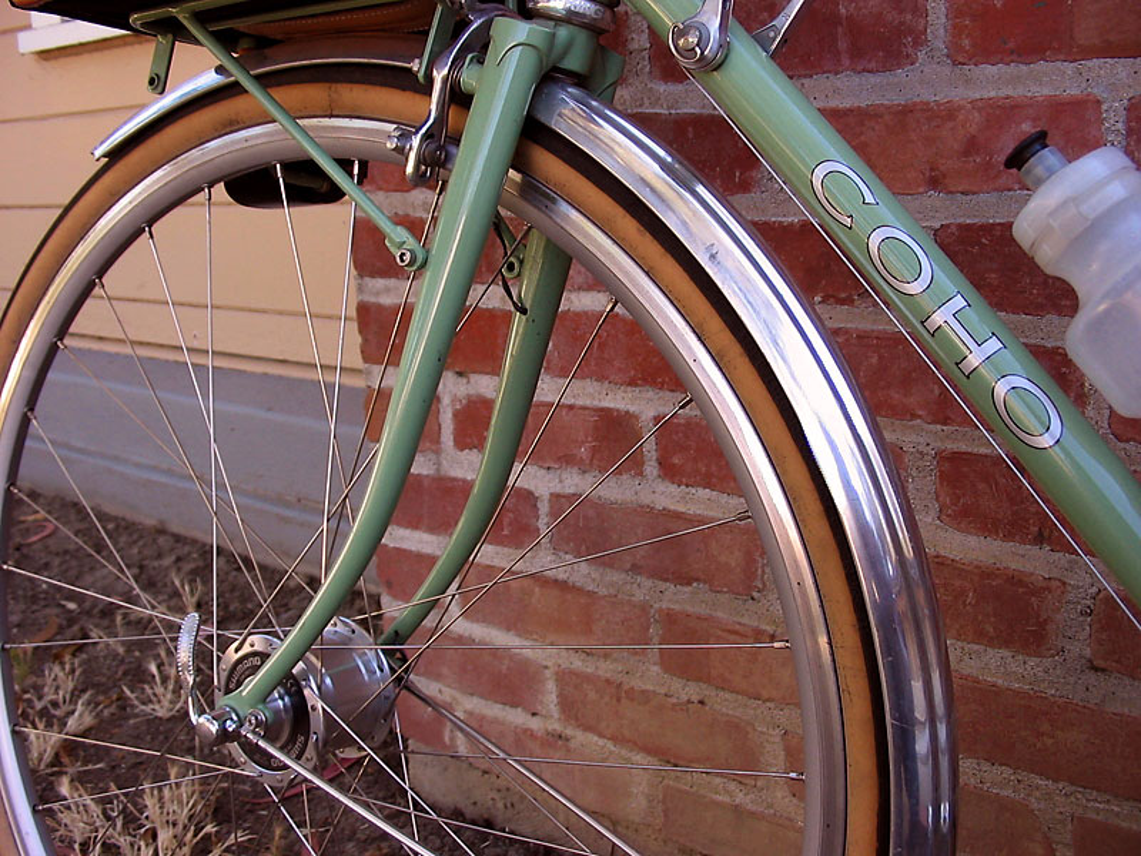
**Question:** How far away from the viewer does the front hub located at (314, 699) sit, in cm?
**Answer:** 94.2

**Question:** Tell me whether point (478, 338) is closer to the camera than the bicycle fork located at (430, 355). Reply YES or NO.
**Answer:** NO

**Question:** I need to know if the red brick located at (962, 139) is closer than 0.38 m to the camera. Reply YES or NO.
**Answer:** NO

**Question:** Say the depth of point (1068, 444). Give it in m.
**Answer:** 0.738

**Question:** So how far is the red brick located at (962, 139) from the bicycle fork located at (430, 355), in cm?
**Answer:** 35.9

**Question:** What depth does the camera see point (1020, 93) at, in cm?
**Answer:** 92.2

